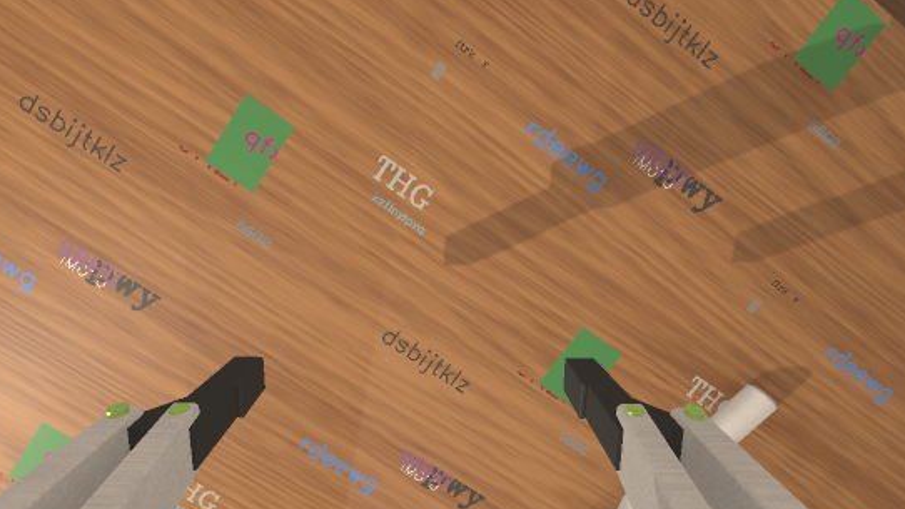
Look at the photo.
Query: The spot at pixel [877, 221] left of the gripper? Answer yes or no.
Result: No
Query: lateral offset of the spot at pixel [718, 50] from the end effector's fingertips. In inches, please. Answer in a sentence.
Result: The sideways correction needed to align the end effector with the spot at pixel [718, 50] is 4.7 in right.
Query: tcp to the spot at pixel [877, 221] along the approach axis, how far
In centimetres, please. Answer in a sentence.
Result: In the pointing direction, the distance still to close between the jaws and the spot at pixel [877, 221] is 4.6 cm.
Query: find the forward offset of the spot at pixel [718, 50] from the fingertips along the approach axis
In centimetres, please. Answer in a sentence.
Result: Along where the gripper points, the separation between its tips and the spot at pixel [718, 50] is 4.6 cm.
